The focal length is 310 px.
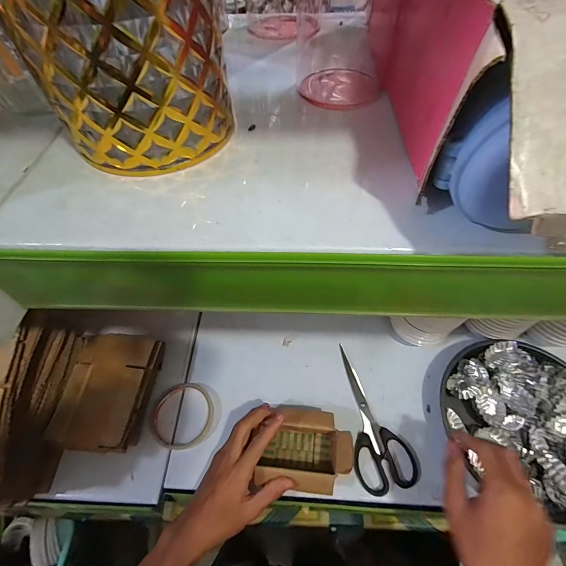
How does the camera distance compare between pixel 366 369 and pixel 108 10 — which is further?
pixel 366 369

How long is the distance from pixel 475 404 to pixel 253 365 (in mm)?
314

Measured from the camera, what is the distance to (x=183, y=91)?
15.3cm

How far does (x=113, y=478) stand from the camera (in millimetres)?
403

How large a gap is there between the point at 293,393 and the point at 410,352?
195 mm

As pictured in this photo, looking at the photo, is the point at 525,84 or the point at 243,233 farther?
the point at 243,233

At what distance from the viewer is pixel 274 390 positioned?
0.46m

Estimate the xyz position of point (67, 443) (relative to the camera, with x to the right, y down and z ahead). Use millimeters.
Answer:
(-262, 194, 374)

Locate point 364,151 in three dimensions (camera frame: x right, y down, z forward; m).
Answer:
(0.049, -0.080, 0.187)

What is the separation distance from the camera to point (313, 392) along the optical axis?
0.46m

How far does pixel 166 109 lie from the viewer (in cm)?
15.3

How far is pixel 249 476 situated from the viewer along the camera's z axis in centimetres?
34.2

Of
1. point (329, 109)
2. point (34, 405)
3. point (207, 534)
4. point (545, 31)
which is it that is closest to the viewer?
point (545, 31)

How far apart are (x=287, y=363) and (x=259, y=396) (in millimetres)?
65

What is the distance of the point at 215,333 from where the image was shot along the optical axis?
1.664 ft

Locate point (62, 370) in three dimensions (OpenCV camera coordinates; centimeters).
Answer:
(-30.1, 12.0, 42.1)

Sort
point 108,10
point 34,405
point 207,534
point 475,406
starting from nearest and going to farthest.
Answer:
point 108,10, point 207,534, point 34,405, point 475,406

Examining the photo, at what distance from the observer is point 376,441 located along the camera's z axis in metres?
0.41

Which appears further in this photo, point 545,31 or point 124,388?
point 124,388

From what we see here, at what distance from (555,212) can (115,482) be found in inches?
20.21

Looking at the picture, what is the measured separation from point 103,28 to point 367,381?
46.7 cm

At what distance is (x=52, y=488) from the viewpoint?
399mm

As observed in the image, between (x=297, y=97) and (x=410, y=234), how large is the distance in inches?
5.84
